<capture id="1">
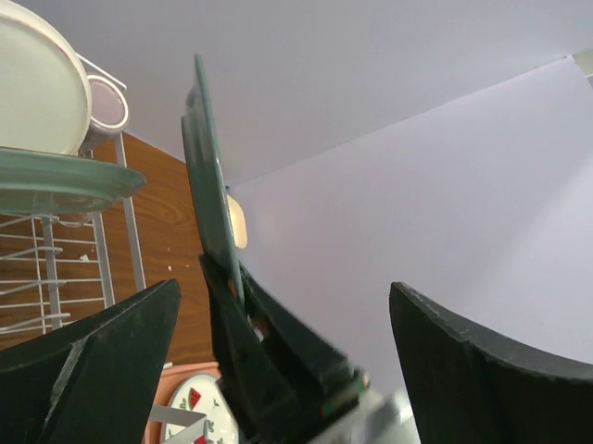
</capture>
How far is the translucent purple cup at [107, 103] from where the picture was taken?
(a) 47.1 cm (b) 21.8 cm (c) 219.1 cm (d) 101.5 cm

a

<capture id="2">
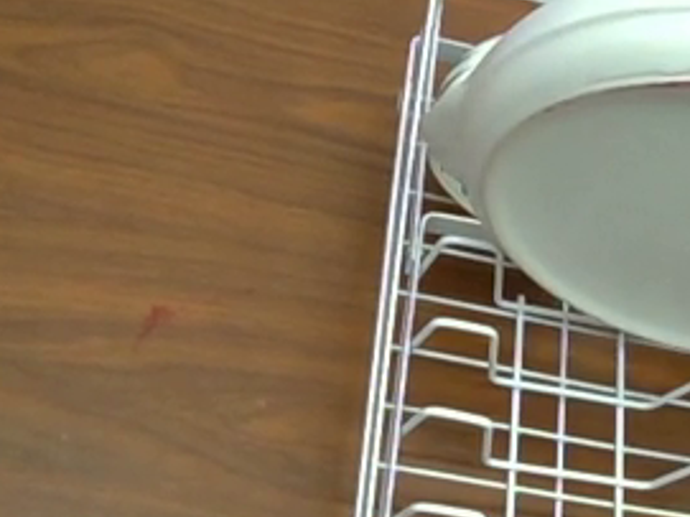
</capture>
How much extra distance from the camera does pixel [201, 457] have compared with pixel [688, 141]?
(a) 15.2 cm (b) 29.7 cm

a

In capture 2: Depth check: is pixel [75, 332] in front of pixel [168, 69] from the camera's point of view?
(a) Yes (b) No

a

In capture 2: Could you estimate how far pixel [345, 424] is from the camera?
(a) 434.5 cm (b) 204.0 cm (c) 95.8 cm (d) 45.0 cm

d

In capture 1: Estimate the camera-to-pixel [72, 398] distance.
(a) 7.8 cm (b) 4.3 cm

a

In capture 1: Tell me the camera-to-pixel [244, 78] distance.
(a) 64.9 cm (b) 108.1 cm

a

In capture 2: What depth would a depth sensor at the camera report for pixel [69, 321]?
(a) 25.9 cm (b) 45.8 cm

b

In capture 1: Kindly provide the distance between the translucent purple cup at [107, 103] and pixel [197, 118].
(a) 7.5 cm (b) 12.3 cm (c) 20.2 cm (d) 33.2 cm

d

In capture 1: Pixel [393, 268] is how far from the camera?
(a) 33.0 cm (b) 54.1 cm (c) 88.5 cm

c

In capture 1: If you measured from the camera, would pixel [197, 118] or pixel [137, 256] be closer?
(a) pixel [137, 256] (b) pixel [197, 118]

b

